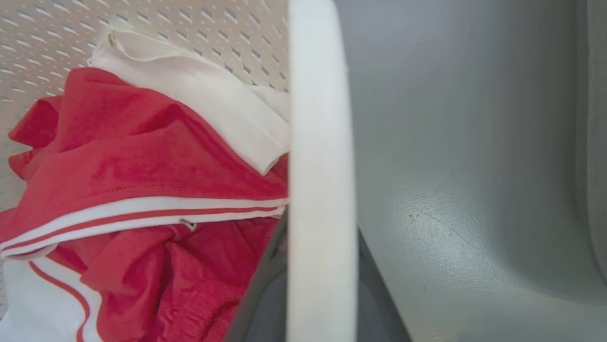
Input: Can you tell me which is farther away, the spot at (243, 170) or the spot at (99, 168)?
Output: The spot at (243, 170)
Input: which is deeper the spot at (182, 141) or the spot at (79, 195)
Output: The spot at (182, 141)
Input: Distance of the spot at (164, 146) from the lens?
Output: 15.8 centimetres
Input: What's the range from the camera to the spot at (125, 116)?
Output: 16.8 centimetres
